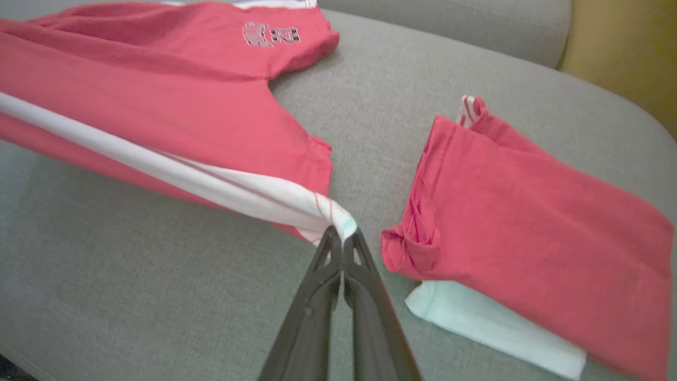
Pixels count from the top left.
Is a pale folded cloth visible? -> Yes.
